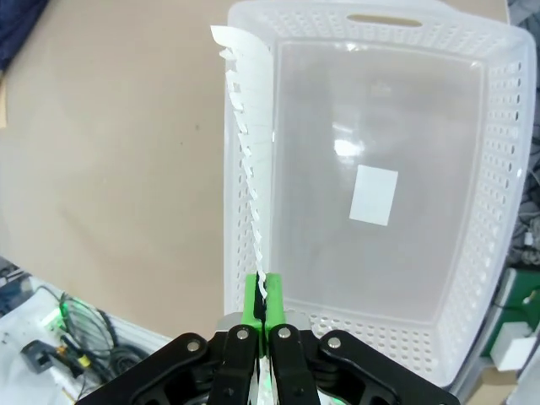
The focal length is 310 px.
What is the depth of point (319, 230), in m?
0.285
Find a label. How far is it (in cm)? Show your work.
Pixel: (373, 194)
Endpoints: (353, 191), (392, 199)
Size in pixels = sqrt((392 - 353)^2 + (199 - 191)^2) = 40 px
True size ≈ 3.6 cm
Distance from the camera = focal length * true size / size in pixels = 310 * 3.6 / 40 = 27.9 cm
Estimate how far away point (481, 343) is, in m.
0.946
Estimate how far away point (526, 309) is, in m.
0.851
